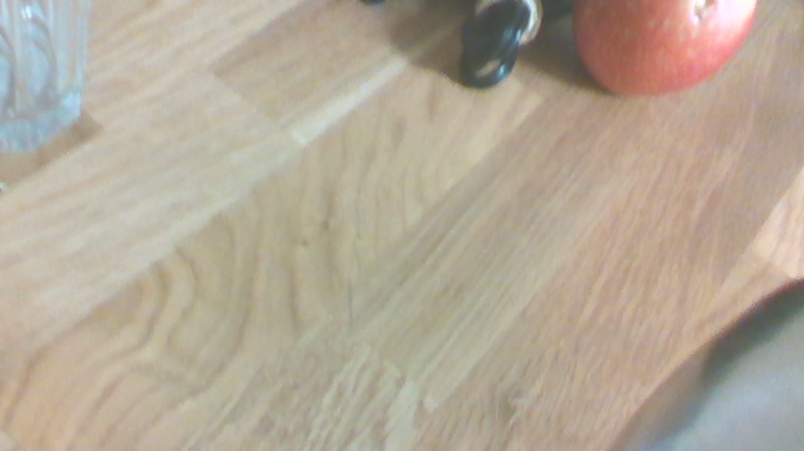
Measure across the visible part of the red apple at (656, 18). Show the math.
Real size ≈ 6.6 cm
Opposite edges: (574, 18), (752, 18)
Size in the image = 752 - 574 = 178 px
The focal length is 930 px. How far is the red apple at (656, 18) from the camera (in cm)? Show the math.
Depth = focal length * real size / size in the image = 930 * 6.6 / 178 = 34.5 cm
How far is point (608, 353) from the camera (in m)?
0.319
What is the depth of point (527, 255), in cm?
33.5
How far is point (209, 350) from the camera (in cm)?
28.5
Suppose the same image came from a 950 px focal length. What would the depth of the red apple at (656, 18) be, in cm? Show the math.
Depth = focal length * real size / size in the image = 950 * 6.6 / 178 = 35.2 cm
